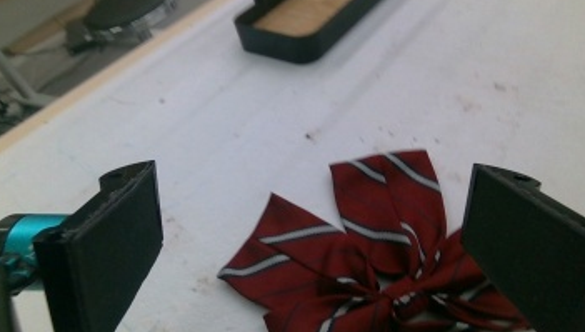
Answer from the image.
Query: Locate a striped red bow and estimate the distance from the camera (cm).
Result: x=370, y=262, 19 cm
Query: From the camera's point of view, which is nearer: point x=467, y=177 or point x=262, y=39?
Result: Point x=467, y=177.
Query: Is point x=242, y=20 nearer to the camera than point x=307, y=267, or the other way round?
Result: Point x=307, y=267.
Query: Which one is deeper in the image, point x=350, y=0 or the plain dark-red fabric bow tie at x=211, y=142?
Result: I can't see the plain dark-red fabric bow tie here.
